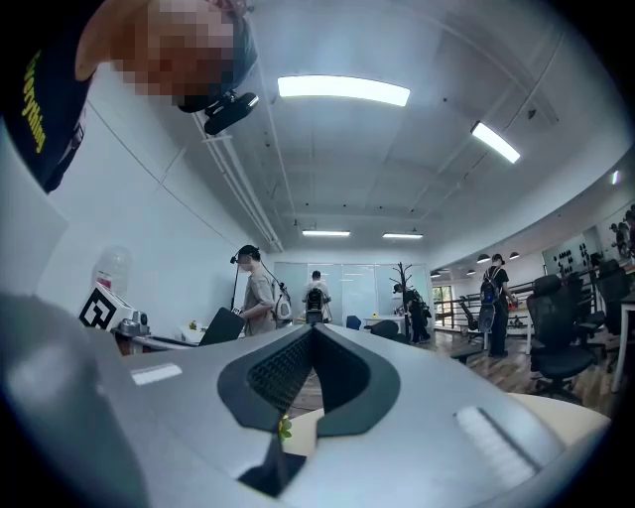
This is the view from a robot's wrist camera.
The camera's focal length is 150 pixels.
Say the depth of the surface at x=375, y=203. Report lengths in m. Roughly is fine. Digits only. -> 4.0
Say the depth of the surface at x=257, y=237. Report lengths in m. Roughly is fine. Digits only. -> 4.1
Say the depth of the surface at x=221, y=280. Report lengths in m. Roughly is fine. Digits only. -> 2.4
Say the depth of the surface at x=276, y=267. Report lengths in m. Roughly is fine. Digits only. -> 4.8
